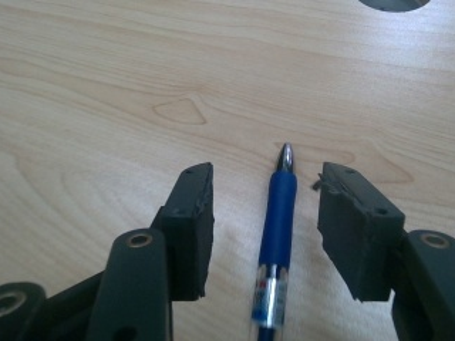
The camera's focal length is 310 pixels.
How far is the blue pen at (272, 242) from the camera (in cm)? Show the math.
Physical span ≈ 1.1 cm
Endpoints: (261, 241), (290, 244)
Apparent span = √((290 − 261)² + (244 − 241)²) = 29 px
Depth = focal length × physical span / apparent span = 310 × 1.1 / 29 = 11.8 cm
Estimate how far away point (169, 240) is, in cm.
7.3
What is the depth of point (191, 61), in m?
0.179
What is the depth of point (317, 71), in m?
0.168
